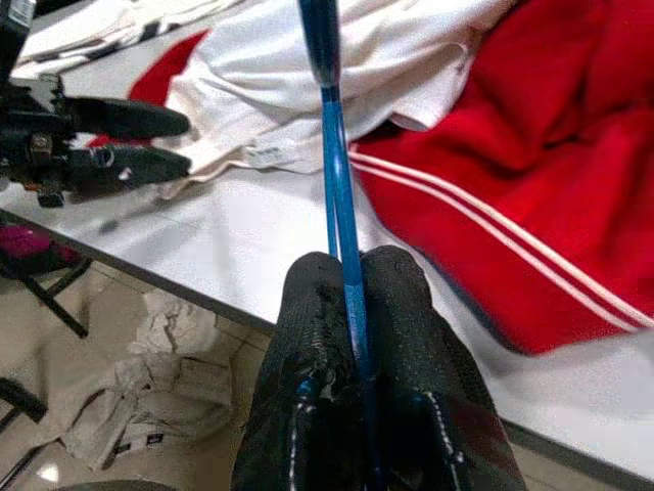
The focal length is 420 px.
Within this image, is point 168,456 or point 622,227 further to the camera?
point 168,456

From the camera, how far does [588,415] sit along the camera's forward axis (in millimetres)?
143

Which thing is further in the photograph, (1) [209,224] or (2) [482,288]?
(1) [209,224]

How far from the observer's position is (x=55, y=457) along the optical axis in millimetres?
933

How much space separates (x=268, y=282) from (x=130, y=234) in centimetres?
11.6

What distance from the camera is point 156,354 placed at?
3.320 ft

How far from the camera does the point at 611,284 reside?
0.145 metres

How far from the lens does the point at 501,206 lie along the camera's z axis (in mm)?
200

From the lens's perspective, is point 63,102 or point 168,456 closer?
point 63,102

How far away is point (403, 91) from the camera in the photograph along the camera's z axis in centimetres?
23.8

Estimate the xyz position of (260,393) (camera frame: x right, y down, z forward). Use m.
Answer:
(-0.010, 0.023, 0.062)

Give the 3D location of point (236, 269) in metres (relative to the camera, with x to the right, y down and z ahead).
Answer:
(-0.051, 0.016, 0.233)

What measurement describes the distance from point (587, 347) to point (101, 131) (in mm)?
317

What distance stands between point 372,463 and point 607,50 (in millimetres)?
212

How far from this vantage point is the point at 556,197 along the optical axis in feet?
0.617

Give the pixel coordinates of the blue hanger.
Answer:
(341, 204)

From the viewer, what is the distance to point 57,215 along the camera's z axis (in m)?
0.311

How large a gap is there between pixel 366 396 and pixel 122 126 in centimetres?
29.4
